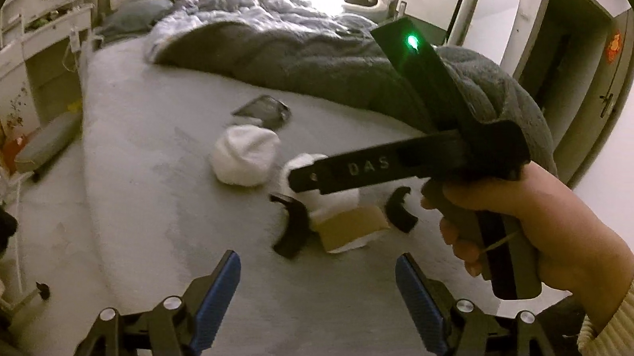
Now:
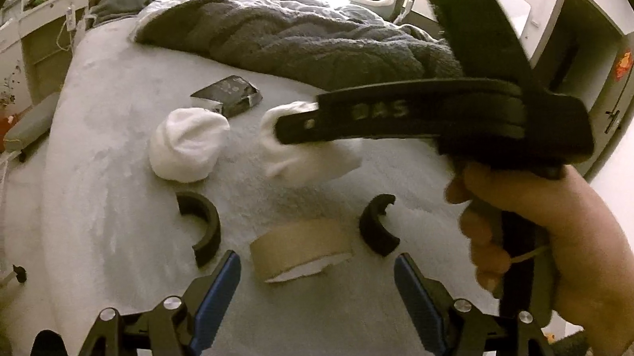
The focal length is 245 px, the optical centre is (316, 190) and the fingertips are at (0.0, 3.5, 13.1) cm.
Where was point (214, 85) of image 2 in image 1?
[251, 105]
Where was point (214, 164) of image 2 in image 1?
[270, 171]
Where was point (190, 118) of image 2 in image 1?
[250, 134]
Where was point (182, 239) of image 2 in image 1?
[257, 232]
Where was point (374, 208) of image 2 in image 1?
[396, 196]
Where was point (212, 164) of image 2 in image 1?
[269, 171]
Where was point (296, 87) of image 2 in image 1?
[318, 103]
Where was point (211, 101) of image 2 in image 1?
[252, 118]
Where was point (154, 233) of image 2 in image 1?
[230, 229]
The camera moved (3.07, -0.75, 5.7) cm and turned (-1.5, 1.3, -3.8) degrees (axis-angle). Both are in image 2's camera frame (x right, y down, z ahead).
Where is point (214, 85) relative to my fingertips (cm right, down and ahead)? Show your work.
Match in image 1: (251, 105)
Lens distortion: too large to triangulate
Estimated depth: about 24.4 cm
Right of the camera: about -11.7 cm
Down from the camera: about -11.9 cm
Offset = (right, down, depth) - fingertips = (-11.7, -11.9, 24.4) - (0.0, 3.5, 13.1) = (-11.7, -15.4, 11.3) cm
Between the fingers? no
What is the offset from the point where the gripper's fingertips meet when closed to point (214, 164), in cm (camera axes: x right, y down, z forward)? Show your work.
Match in image 1: (270, 171)
Lens distortion: too large to triangulate
Estimated depth: about 17.9 cm
Right of the camera: about -7.9 cm
Down from the camera: about -2.0 cm
Offset = (right, down, depth) - fingertips = (-7.9, -2.0, 17.9) - (0.0, 3.5, 13.1) = (-7.9, -5.5, 4.8) cm
Between the fingers? no
